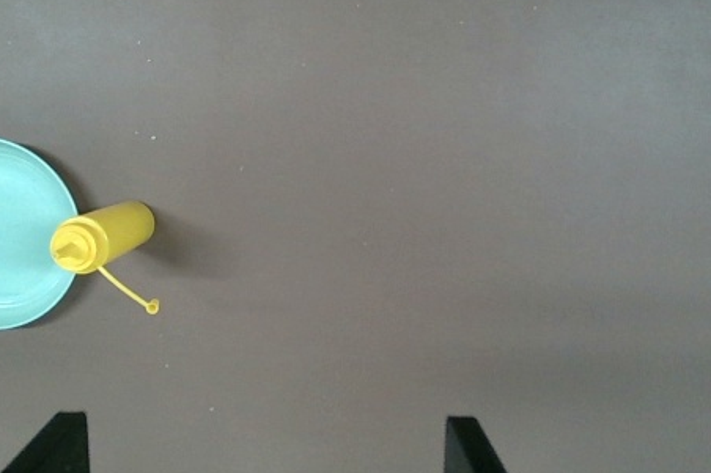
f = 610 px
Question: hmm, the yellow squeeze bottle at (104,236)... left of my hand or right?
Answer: Left

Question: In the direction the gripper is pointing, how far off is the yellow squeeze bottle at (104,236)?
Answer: 33 centimeters

